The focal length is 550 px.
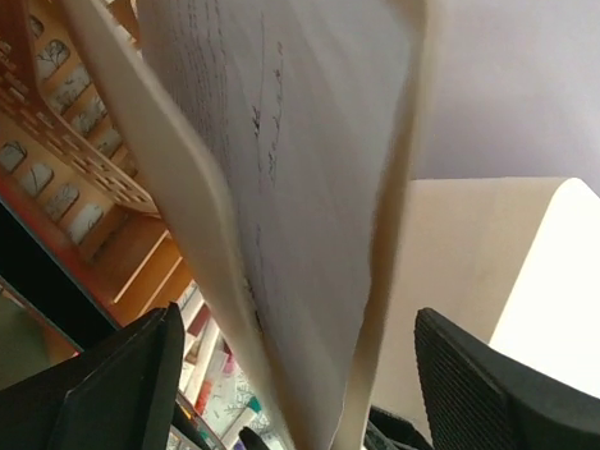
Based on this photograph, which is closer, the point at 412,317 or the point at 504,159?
the point at 412,317

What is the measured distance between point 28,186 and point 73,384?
361 millimetres

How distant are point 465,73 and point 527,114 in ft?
0.219

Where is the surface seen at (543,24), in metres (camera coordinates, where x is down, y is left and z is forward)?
(-0.152, -0.185, 0.420)

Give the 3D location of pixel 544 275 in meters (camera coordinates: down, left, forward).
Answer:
(0.037, -0.178, 0.396)

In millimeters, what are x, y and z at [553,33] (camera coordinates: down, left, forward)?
(-145, -193, 419)

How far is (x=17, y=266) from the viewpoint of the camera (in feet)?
0.419

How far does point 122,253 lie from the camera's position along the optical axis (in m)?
0.418

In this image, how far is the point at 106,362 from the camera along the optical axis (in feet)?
0.321

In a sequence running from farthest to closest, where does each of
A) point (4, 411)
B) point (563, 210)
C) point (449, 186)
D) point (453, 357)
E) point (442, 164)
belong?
point (442, 164)
point (449, 186)
point (563, 210)
point (453, 357)
point (4, 411)

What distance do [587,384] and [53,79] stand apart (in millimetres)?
490

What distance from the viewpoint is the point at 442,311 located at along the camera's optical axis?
363 millimetres

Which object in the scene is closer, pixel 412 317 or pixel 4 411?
pixel 4 411

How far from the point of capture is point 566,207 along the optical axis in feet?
1.140

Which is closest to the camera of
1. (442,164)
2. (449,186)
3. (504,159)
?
(449,186)

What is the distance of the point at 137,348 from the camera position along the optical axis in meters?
0.109

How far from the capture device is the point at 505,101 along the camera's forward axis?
49.5 cm

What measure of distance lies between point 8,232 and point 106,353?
0.143 feet

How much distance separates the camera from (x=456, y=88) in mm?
521

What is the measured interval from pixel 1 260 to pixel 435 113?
498mm

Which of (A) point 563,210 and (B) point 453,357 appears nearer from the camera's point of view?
(B) point 453,357

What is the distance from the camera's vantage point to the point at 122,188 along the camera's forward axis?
39.7 cm

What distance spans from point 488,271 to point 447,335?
25.2cm
